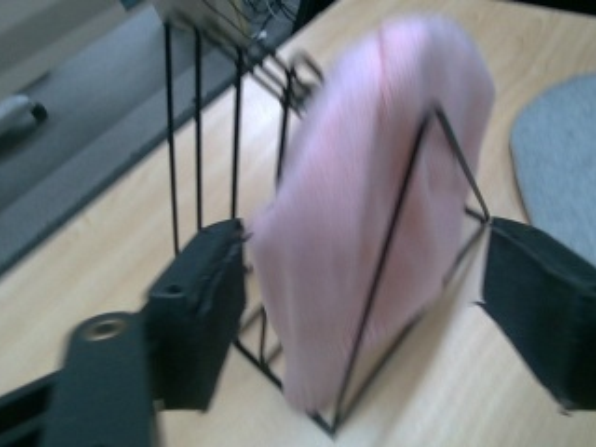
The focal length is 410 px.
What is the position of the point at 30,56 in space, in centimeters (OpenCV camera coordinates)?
(-72.0, -45.1, 113.1)

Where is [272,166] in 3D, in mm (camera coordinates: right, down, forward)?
(-23, -54, 384)

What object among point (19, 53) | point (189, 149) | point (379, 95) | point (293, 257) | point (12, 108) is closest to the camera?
point (379, 95)

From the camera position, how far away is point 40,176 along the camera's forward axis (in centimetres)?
141.9

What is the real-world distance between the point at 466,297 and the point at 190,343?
244 millimetres

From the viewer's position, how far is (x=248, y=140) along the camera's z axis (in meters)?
0.412

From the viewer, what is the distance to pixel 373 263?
5.93 inches

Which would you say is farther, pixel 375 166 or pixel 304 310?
pixel 304 310

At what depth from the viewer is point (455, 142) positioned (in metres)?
0.163

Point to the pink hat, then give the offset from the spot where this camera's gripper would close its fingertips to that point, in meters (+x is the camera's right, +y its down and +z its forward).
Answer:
(375, 176), offset (0.008, -0.023, 0.016)

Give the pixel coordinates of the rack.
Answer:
(198, 140)

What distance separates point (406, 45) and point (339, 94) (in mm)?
24

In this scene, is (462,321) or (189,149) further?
(189,149)

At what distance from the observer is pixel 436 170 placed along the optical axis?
0.163 meters

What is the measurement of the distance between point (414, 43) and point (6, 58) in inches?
51.64

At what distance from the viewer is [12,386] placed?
31.2 cm

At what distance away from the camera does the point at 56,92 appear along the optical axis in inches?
67.37

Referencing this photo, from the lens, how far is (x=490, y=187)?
1.044 feet

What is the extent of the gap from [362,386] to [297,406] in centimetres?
4.3
